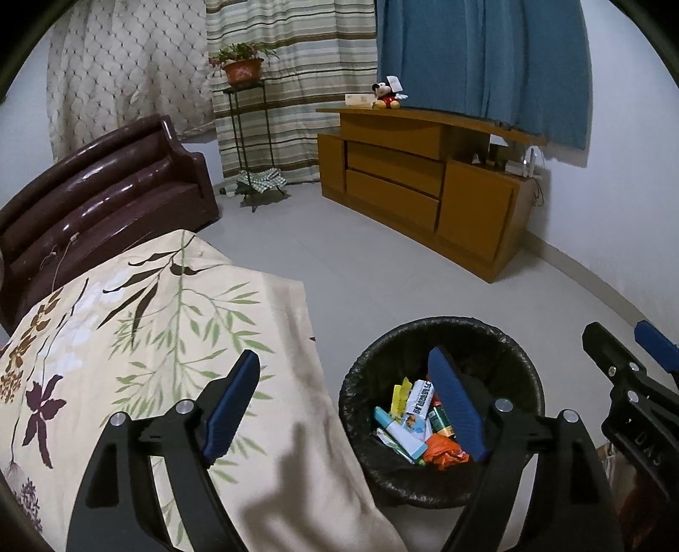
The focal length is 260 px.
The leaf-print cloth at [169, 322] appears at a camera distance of 21.4 cm.
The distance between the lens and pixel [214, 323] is 21.1 cm.
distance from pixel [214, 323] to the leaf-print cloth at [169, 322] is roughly 5.7 cm
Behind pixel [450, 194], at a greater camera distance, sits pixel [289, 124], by 73.1 cm.
